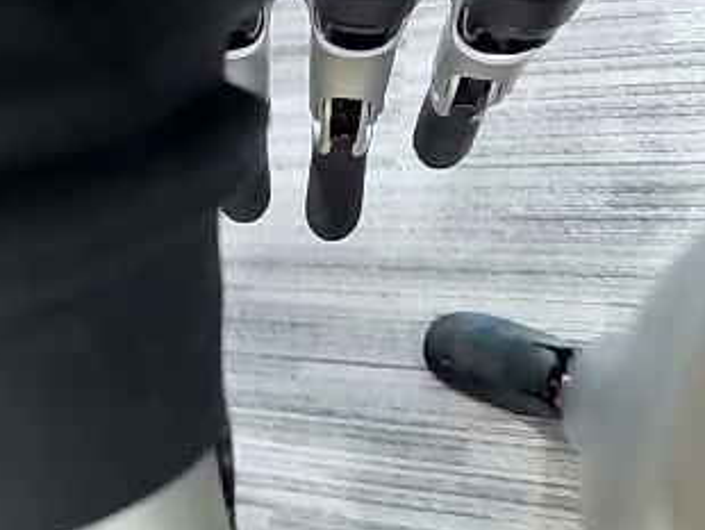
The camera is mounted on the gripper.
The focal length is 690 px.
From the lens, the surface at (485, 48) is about 13cm away.
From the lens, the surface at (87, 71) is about 5cm away.
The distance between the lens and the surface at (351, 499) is 58cm.
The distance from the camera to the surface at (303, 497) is 59cm.
